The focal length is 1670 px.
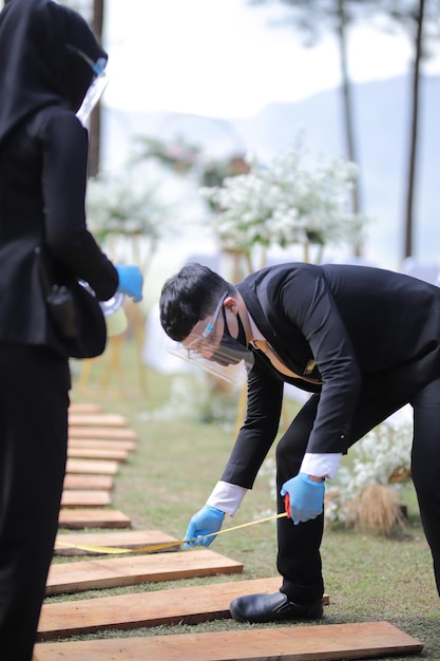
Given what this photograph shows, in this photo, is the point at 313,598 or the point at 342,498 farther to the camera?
the point at 342,498

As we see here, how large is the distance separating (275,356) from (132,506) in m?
3.84

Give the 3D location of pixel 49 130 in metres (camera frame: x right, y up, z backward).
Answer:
(-0.36, 0.42, -3.54)

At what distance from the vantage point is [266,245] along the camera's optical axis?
415 inches

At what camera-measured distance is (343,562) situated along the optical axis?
6641 mm

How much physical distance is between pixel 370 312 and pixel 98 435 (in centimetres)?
736

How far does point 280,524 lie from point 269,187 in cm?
534

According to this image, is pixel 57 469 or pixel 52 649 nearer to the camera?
pixel 57 469

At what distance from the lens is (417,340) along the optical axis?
15.4 ft

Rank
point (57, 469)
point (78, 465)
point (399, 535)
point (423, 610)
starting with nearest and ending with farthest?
point (57, 469), point (423, 610), point (399, 535), point (78, 465)

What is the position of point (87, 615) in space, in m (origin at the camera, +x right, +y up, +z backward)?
(-0.41, -0.87, -5.10)

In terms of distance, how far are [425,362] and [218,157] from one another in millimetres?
21045

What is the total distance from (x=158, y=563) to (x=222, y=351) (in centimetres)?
188

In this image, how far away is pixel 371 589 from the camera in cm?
595

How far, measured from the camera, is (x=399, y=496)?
7691 millimetres

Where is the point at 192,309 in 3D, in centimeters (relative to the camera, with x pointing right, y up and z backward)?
(-7, 5, -444)

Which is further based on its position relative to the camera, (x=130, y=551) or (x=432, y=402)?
(x=130, y=551)

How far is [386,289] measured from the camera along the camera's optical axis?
15.6 ft

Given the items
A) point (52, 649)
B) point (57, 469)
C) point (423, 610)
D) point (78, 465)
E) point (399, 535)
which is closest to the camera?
point (57, 469)

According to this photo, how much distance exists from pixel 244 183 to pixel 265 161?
0.95 meters

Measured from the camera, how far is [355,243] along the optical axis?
11.4 metres

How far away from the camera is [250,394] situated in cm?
527

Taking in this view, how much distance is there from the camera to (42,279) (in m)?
3.63
